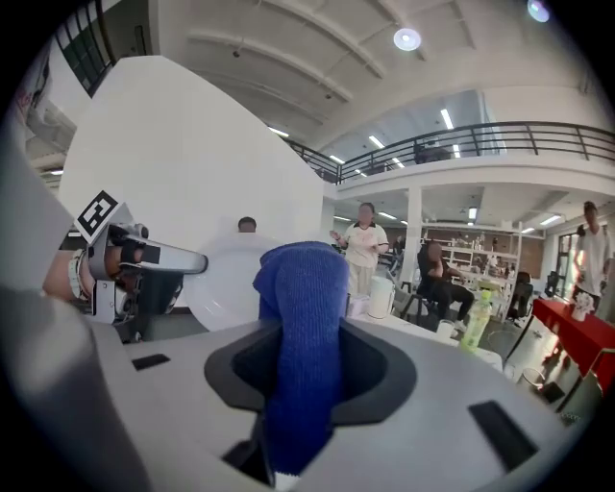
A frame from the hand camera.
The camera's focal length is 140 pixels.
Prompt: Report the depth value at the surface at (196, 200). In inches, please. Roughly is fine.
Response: roughly 52in

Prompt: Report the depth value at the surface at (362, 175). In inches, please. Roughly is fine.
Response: roughly 176in

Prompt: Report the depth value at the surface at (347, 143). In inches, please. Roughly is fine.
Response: roughly 224in

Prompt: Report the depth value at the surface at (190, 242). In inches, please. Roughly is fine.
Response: roughly 52in

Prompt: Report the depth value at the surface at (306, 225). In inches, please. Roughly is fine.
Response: roughly 88in

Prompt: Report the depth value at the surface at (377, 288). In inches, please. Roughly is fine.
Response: roughly 21in

